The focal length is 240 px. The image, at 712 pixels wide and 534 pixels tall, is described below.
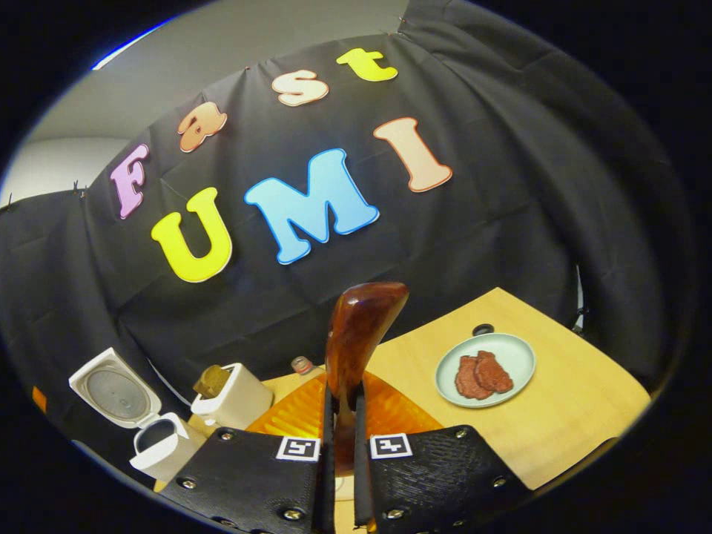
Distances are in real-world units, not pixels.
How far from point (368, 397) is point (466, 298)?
2.352ft

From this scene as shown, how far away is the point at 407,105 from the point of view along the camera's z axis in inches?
23.77

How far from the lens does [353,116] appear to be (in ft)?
2.024

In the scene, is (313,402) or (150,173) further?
(150,173)

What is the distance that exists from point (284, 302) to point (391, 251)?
0.383 metres

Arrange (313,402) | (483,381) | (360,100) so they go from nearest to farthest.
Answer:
(313,402), (483,381), (360,100)

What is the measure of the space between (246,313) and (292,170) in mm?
556

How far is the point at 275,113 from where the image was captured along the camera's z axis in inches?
23.88

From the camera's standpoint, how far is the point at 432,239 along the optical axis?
0.691 m

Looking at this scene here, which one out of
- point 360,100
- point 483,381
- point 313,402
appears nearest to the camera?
point 313,402

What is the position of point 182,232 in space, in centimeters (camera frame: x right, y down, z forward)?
(-60.9, -14.2, 67.1)

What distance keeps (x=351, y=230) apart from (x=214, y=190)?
48.3 centimetres

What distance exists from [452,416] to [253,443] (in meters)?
0.401

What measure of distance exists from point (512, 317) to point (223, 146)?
3.380ft

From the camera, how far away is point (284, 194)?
67.0 cm

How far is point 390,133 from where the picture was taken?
0.626 m

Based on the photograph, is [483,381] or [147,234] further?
[147,234]

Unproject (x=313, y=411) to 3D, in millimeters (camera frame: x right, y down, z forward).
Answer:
(-18, 75, 90)

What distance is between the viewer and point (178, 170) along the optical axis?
24.59 inches

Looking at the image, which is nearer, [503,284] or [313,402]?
[313,402]

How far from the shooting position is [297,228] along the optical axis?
696mm

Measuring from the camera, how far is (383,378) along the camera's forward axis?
507 mm

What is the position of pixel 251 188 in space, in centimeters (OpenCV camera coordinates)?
(-32.5, -28.4, 66.1)
